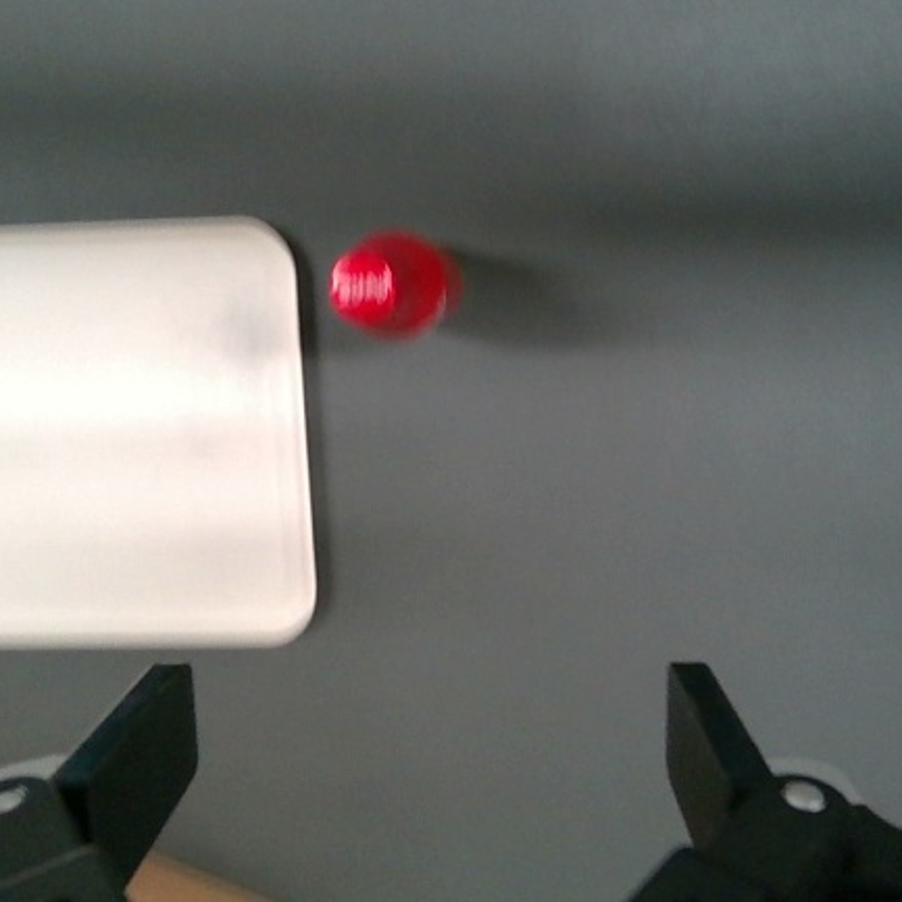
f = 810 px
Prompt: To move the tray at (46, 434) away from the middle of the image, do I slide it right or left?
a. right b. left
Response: b

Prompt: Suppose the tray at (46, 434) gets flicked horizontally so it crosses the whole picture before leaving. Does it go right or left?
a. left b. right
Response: b

